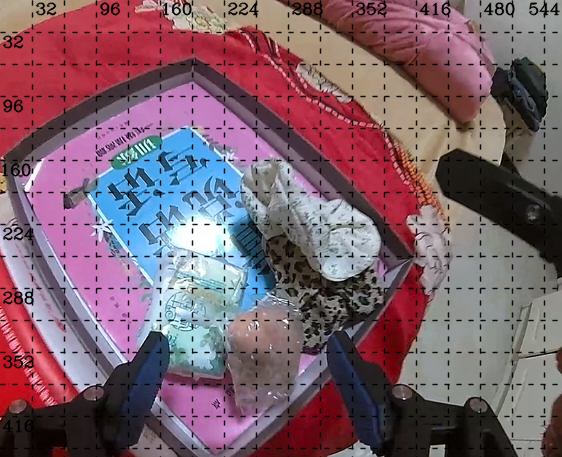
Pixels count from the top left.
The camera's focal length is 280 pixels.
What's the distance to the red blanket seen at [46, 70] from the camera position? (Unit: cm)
23.6 cm

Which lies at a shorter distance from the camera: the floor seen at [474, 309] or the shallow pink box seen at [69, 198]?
the shallow pink box

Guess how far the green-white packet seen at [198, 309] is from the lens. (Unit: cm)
15.9 cm

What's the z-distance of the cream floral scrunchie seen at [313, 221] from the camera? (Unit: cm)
16.0 cm

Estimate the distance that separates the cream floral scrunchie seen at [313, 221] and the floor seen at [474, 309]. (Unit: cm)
115.3 cm

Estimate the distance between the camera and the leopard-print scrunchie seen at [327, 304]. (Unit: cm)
18.3 cm

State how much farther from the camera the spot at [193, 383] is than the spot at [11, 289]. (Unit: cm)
7.3 cm

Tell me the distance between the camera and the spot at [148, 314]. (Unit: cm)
14.9 cm

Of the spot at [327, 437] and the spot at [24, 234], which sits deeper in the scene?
the spot at [327, 437]

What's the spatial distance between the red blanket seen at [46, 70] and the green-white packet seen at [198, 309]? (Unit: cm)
38.4 cm

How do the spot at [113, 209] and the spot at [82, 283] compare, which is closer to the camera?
the spot at [82, 283]

